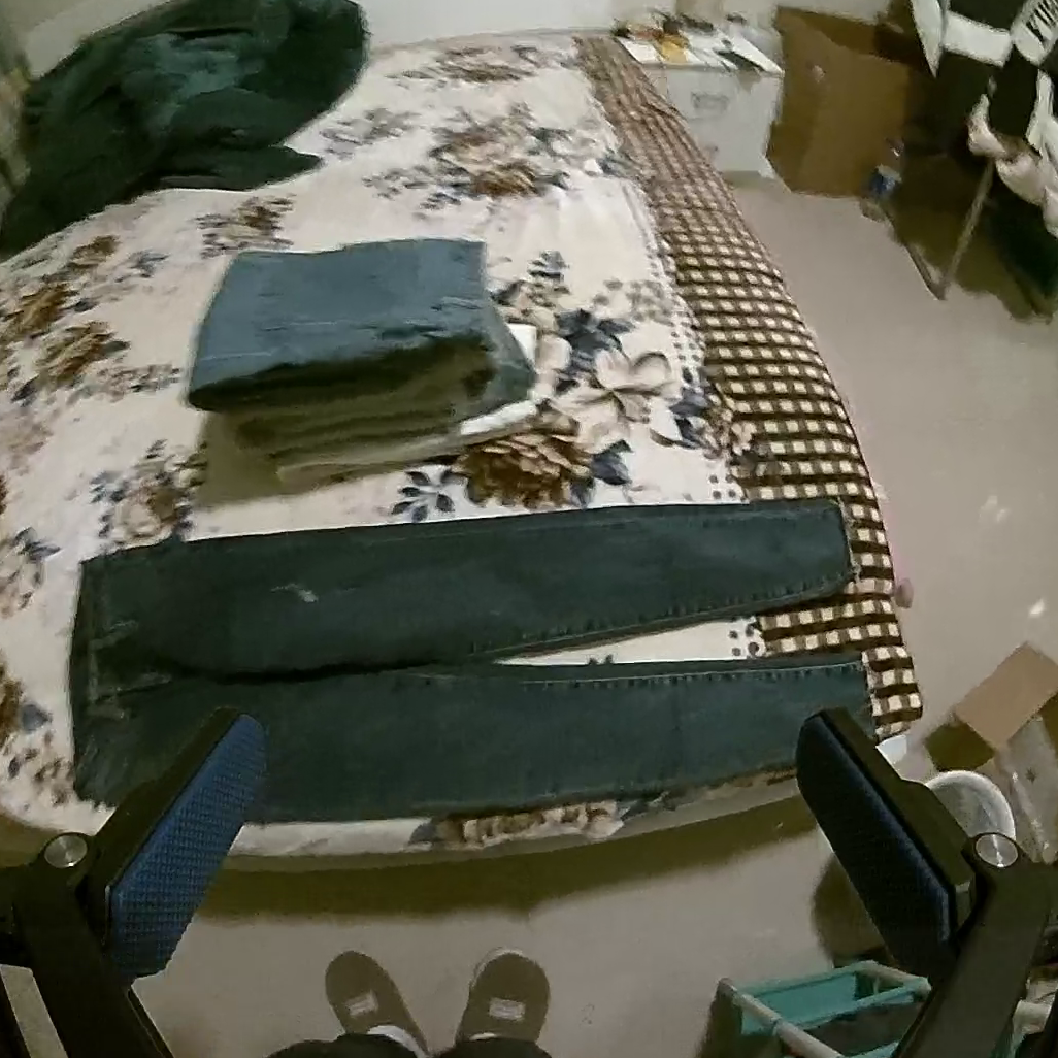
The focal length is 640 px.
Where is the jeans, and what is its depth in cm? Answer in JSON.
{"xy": [360, 641], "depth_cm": 61.5}
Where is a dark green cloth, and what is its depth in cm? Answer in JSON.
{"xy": [194, 93], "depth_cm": 96.0}
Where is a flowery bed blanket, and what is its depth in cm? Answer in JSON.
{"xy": [45, 441], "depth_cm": 76.3}
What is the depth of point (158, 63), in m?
0.92
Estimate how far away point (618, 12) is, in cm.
149.0
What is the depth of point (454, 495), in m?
0.70
